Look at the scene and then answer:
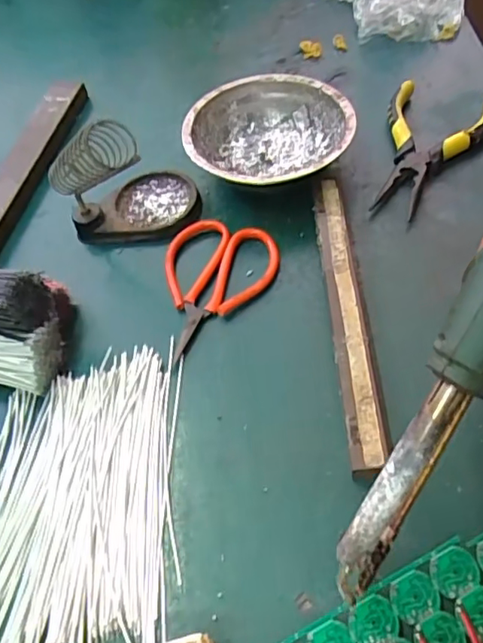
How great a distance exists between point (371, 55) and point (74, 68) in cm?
29.7

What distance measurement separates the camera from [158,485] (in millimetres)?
311

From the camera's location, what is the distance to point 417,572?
0.26 meters

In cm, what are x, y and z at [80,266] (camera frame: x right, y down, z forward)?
(-12.7, -4.4, 44.5)

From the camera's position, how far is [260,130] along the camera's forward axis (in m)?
0.46

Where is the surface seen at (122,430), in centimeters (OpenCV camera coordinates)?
(-6.8, 6.2, 32.7)

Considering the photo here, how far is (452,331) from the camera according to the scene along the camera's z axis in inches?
8.56

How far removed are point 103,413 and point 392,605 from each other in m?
0.18

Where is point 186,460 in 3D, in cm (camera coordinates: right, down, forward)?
(-3.0, 7.7, 31.7)

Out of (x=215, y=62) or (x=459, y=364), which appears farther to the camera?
(x=215, y=62)

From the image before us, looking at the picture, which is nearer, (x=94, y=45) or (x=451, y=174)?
(x=451, y=174)

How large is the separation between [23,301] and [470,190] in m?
0.32

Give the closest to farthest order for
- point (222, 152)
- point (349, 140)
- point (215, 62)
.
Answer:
point (349, 140), point (222, 152), point (215, 62)

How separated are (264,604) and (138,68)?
474mm

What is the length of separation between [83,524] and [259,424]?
0.345 feet

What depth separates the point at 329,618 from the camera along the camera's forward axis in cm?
25.9

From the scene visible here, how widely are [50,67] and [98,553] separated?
0.49 meters

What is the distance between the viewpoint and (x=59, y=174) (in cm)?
37.4

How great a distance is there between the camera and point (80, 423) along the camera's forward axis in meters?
0.33

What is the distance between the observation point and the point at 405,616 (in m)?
0.25

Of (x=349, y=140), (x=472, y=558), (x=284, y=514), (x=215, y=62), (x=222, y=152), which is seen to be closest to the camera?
(x=472, y=558)

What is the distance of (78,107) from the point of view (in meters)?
0.51
